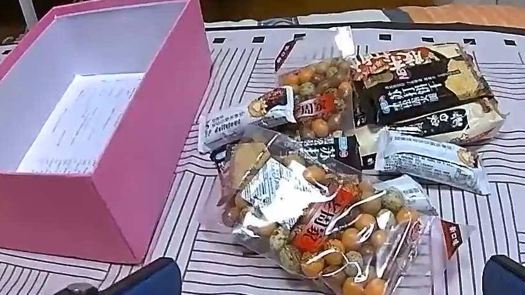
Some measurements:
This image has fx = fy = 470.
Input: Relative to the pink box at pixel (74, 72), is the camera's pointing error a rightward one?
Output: yes
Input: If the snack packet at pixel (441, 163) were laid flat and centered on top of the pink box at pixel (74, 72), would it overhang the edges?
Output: no
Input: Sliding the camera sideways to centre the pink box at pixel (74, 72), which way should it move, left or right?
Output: left
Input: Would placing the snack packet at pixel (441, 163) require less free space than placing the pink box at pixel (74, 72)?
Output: yes
